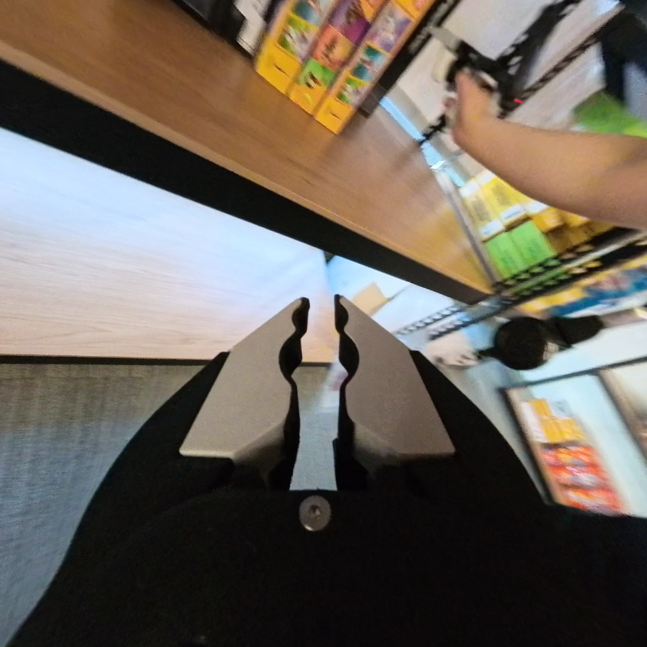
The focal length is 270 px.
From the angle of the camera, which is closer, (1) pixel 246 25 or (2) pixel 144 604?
(2) pixel 144 604

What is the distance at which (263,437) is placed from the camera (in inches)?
2.65

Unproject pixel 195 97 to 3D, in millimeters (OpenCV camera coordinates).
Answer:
(-122, -215, 259)

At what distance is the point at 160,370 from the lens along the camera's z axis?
0.740 m

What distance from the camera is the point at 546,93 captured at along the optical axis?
0.884 m

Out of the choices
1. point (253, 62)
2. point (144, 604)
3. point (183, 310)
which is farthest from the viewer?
point (183, 310)

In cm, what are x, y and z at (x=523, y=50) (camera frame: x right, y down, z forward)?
(31.8, -43.5, 43.2)

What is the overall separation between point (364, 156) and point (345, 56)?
0.495 feet

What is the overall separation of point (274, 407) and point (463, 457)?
48 mm

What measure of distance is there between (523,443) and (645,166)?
7.806 ft

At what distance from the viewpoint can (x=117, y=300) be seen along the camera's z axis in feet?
2.160

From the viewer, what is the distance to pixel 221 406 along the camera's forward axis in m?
0.076

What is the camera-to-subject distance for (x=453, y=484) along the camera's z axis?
0.058m

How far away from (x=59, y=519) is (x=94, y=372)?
11.50 inches

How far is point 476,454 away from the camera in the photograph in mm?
63

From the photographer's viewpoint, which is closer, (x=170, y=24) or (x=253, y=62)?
(x=170, y=24)

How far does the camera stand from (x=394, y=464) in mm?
62

